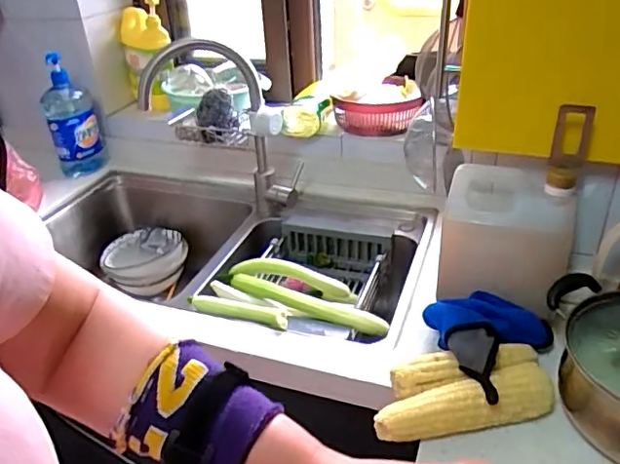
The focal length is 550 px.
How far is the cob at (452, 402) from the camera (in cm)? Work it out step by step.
Opposite edges: (375, 431), (552, 385)
Real size ≈ 20.7 cm
Size in pixels = √((552 - 375)² + (431 - 385)²) = 183 px
Depth = focal length · real size / size in pixels = 550 · 20.7 / 183 = 62.2 cm
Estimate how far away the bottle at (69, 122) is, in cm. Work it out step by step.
Opposite edges: (50, 51), (91, 173)
Real size ≈ 30.2 cm
Size in pixels = √((91 - 50)² + (173 - 51)²) = 129 px
Depth = focal length · real size / size in pixels = 550 · 30.2 / 129 = 128.8 cm
